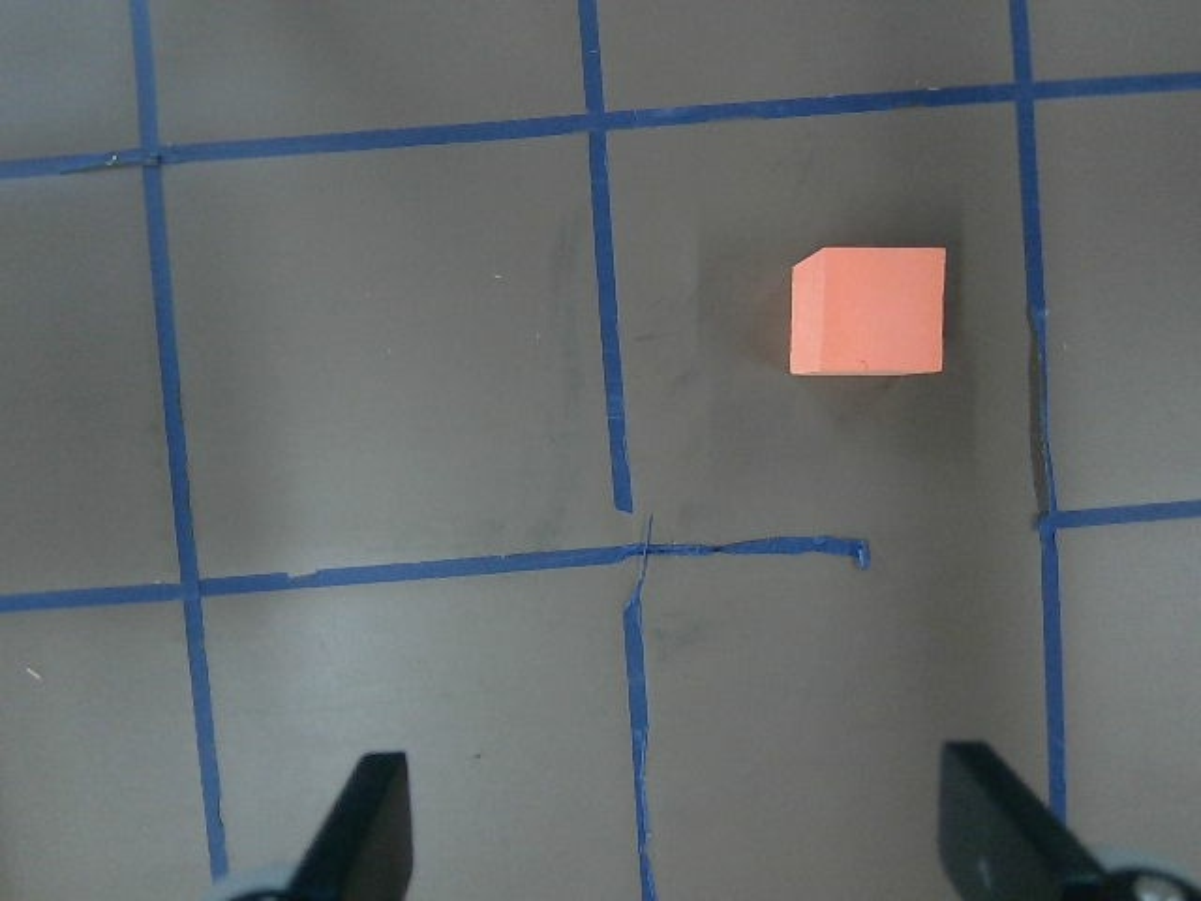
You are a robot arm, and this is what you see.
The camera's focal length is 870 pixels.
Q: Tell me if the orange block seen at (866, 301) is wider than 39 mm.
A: yes
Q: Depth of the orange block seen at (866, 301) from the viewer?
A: It's about 41.8 cm away.
